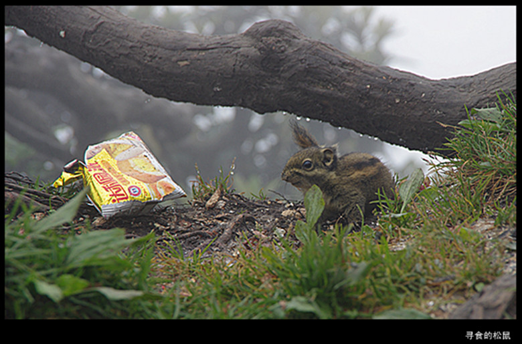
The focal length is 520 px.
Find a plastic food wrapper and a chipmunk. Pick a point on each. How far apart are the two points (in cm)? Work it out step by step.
Plastic food wrapper: at (121, 177), depth ≈ 47.6 cm
Chipmunk: at (337, 177), depth ≈ 48.3 cm
Gap across the image ≈ 19.7 cm
Depth gap = 48.3 − 47.6 = 0.7 cm
Straight-line distance = √(gap across the image² + depth gap²) = √(19.7² + 0.7²) = 19.7 cm
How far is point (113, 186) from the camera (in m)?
0.46
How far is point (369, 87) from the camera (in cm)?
54.3
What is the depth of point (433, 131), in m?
0.54
